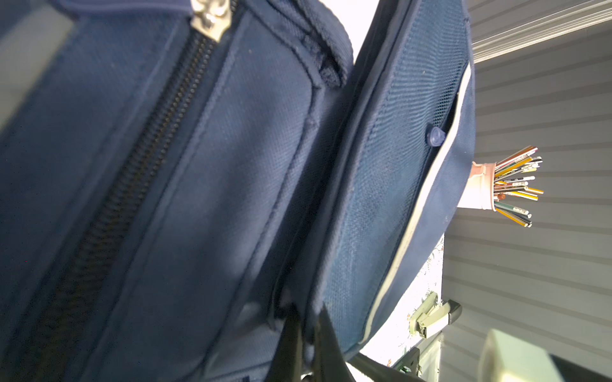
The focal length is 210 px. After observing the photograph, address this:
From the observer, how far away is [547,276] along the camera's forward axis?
486 millimetres

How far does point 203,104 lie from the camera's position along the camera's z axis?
0.198 ft

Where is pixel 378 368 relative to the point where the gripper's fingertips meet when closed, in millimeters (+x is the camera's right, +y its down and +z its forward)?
(53, 68, 59)

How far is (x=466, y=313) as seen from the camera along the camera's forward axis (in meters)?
0.583

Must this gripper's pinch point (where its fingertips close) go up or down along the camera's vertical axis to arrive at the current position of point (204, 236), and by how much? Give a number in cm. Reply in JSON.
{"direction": "up", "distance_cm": 3.6}

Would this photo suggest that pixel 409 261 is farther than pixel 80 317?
Yes

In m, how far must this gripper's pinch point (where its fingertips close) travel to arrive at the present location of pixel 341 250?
0.031

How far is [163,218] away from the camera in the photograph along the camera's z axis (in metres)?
0.062

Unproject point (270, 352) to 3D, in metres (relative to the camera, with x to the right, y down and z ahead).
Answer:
(-0.017, 0.071, 0.101)

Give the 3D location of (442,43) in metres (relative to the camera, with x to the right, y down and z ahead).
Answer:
(0.083, -0.084, 0.130)

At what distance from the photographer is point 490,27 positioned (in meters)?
0.557

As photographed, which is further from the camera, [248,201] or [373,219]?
[373,219]

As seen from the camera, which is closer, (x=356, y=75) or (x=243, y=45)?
(x=243, y=45)

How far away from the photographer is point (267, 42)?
6.4cm

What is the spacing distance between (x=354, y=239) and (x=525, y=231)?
0.655m

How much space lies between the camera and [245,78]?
63 mm

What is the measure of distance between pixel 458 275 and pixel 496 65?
1.832 feet

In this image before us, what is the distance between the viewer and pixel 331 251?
0.083 m

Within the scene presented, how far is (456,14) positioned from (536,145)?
0.600 m

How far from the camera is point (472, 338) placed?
0.569m

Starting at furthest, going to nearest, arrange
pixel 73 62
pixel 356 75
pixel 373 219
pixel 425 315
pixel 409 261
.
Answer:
pixel 425 315
pixel 409 261
pixel 373 219
pixel 356 75
pixel 73 62

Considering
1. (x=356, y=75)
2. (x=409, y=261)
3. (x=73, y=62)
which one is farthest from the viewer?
(x=409, y=261)

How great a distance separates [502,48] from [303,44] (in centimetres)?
80.4

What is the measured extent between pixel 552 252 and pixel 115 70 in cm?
75.8

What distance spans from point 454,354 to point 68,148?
33.03 inches

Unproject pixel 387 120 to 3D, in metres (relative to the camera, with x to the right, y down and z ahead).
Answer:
(0.036, -0.029, 0.093)

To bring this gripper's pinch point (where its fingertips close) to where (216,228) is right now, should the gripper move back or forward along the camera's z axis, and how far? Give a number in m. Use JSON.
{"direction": "back", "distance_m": 0.022}
